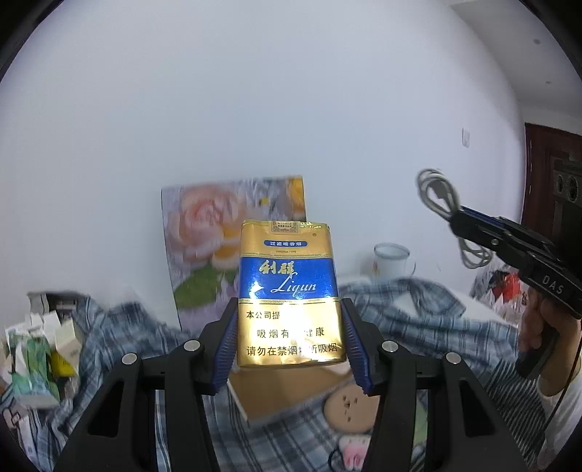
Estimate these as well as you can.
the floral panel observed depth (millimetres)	414
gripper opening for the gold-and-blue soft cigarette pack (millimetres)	51
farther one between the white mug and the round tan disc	white mug
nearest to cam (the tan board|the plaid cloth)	tan board
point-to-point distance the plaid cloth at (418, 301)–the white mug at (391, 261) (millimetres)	126
